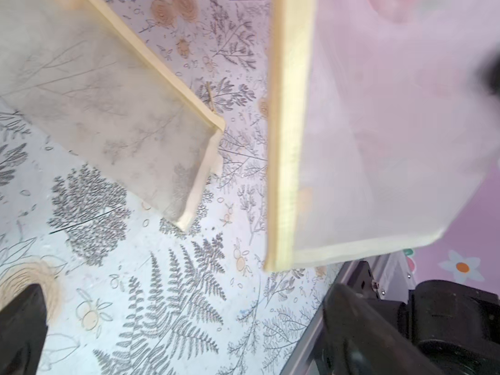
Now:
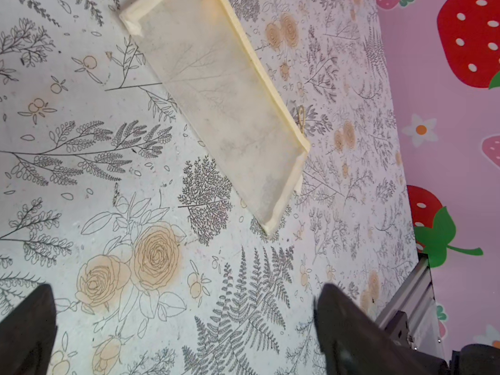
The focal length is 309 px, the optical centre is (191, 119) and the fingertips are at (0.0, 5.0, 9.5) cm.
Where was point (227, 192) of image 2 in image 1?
[122, 197]
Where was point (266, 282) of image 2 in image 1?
[190, 282]
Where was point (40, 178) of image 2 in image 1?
out of view
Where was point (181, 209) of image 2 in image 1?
[55, 235]
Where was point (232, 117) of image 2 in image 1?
[116, 113]
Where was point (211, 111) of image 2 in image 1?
[83, 112]
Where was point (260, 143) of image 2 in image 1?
[160, 133]
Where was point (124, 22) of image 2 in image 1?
out of view
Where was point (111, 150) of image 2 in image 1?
out of view
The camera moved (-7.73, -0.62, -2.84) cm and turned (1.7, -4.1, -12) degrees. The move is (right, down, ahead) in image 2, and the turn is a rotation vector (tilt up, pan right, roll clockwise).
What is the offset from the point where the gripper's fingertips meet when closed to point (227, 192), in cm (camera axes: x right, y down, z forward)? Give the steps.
In image 1: (122, 197)
Lens distortion: small
Corrected for the turn = (122, 197) rotated by (-1.7, 4.1, 12) degrees = (129, 192)
Disparity in x = 129 − 227 = -98 px
Pixels from centre = 129 − 191 = -62 px
Depth = (focal length × move right − pixels from centre × move ahead) / disparity = (309 × (-7.73) − (-62) × (-2.84)) / (-98) = (-2388.57 − 176.08) / (-98) = -2564.65 / (-98) = 26.2 cm
Right of the camera ≈ 3.1 cm
Down from the camera ≈ 5.7 cm
Offset = (right, down, depth) − fingertips = (3.1, 5.7, 26.2) − (0.0, 5.0, 9.5) = (3.1, 0.7, 16.7) cm
If I closed now, would that point be between the fingertips? no
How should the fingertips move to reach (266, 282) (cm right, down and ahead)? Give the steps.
In image 1: (190, 282)
Lens distortion: small
Corrected for the turn = (190, 282) rotated by (-1.7, 4.1, 12) degrees = (177, 292)
Disparity in x = 177 − 266 = -89 px
Pixels from centre = 177 − 191 = -14 px
Depth = (focal length × move right − pixels from centre × move ahead) / disparity = (309 × (-7.73) − (-14) × (-2.84)) / (-89) = (-2388.57 − 39.76) / (-89) = -2428.33 / (-89) = 27.3 cm
Right of the camera ≈ 6.6 cm
Down from the camera ≈ 13.4 cm
Offset = (right, down, depth) − fingertips = (6.6, 13.4, 27.3) − (0.0, 5.0, 9.5) = (6.6, 8.4, 17.8) cm
If I closed now, would that point be between the fingertips? no
